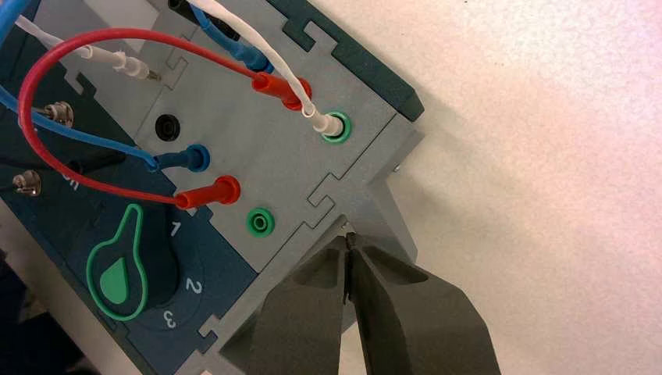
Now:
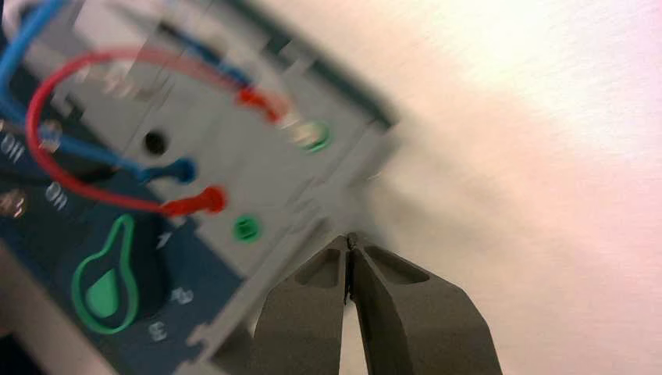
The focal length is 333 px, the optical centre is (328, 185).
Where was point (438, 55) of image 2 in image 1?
[470, 37]
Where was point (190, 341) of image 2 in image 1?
[201, 331]
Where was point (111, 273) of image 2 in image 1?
[121, 261]
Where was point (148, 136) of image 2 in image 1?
[159, 121]
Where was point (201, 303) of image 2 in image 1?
[213, 294]
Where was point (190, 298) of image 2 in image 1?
[200, 289]
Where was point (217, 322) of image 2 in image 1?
[229, 314]
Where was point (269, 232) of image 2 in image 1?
[284, 226]
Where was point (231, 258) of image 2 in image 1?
[244, 251]
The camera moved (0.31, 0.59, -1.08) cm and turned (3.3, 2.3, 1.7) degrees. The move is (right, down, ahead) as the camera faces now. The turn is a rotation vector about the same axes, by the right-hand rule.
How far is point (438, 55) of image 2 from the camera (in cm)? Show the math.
Same point in image 1: (470, 37)
Lens distortion: small
With the camera's turn undone = (470, 37) rotated by (-3.3, -2.3, -1.7) degrees = (447, 58)
Parallax in x = 447 - 438 = 9 px, too small to triangulate
Depth by eye ≈ 22.9 cm
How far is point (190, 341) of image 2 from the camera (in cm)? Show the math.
Same point in image 1: (201, 331)
Lens distortion: small
With the camera's turn undone = (201, 331) rotated by (-3.3, -2.3, -1.7) degrees = (186, 361)
Parallax in y = 361 - 341 = 20 px
Pixels from centre = 361 - 185 = 176 px
Depth = (focal length · move down - pixels from centre · move ahead) / parallax = (333 · 0.59 - 176 · (-1.08)) / 20 = (196.47 - (-190.08)) / 20 = 386.55 / 20 = 19.3 cm
